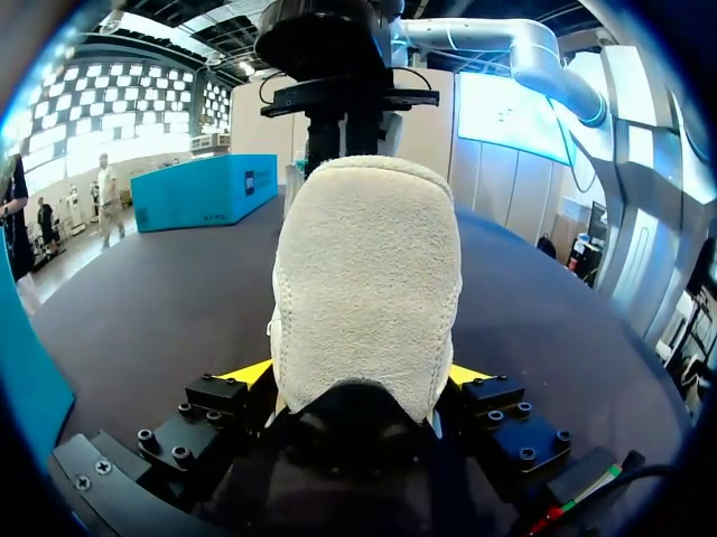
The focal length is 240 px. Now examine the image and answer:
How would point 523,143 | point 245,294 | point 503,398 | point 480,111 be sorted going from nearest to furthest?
point 503,398
point 245,294
point 523,143
point 480,111

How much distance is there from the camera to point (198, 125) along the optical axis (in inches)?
143.67

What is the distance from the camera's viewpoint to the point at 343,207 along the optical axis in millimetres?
68

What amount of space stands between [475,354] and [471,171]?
7.559 feet

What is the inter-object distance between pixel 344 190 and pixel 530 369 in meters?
0.185

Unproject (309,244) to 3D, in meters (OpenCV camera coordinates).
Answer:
(-0.014, -0.009, 0.071)

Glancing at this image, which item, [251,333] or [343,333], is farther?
[251,333]

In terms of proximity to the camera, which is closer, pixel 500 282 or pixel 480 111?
pixel 500 282

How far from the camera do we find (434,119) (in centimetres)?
177.7

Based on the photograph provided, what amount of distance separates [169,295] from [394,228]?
0.825ft

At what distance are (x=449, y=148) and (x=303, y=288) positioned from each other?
235.4 cm

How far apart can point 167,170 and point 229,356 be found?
0.448 meters

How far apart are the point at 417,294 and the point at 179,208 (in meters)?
0.522

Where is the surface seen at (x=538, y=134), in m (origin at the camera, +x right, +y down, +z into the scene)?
(1.403, -1.078, 1.181)

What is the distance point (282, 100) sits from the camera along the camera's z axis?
136 mm

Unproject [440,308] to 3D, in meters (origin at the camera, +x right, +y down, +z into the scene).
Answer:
(0.026, 0.011, 0.070)

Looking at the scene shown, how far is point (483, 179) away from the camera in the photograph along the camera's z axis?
2.007 meters

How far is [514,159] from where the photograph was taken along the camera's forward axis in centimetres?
184.7

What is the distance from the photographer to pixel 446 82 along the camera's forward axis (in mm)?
1544

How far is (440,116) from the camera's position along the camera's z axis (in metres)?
1.751

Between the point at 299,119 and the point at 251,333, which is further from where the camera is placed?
the point at 299,119

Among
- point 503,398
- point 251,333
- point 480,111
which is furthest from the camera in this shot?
point 480,111

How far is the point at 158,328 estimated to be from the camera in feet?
0.501
